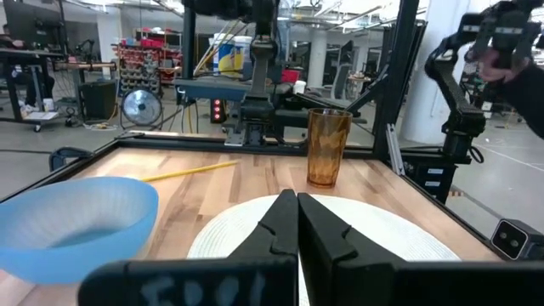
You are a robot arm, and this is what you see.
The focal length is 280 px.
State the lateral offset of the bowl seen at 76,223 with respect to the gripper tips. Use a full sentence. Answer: Measured left/right from the fingertips, the bowl seen at 76,223 sits 24.5 centimeters to the left.
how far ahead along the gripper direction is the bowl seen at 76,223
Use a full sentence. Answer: For the fingertips to be even with the bowl seen at 76,223, the arm must advance 18.0 centimeters.
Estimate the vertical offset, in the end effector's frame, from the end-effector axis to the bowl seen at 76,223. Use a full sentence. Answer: For the arm to point straight at the bowl seen at 76,223, its up/down shift in the gripper's frame is 12.9 centimeters down.
